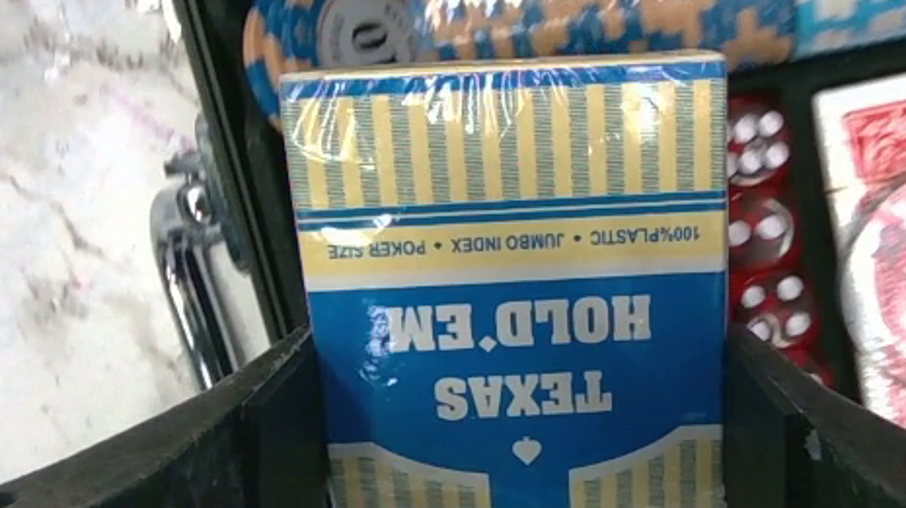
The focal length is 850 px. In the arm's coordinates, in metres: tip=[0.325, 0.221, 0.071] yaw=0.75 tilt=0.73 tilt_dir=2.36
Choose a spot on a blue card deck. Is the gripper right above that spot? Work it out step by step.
Blue card deck: pixel (511, 326)
Going straight down, the gripper lands at: (532, 339)
Gap right in the image ≈ -0.001 m
Gap up in the image ≈ 0.008 m
Image right, in the arm's axes = (cos(yaw), sin(yaw)) = (cos(0.75), sin(0.75)) = (0.732, 0.682)
Image up, in the arm's axes = (-sin(yaw), cos(yaw)) = (-0.682, 0.732)
Move = gap right × image right + gap up × image up = -0.001 × (0.732, 0.682) + 0.008 × (-0.682, 0.732) = (-0.006, 0.005) m
Target = tip + move = (0.325, 0.221) + (-0.006, 0.005) = (0.319, 0.226) m
Distance to move = √((-0.006)² + 0.005²) = 0.008 m
Lined up (within 0.02 m)? 0.008 < 0.02, so yes
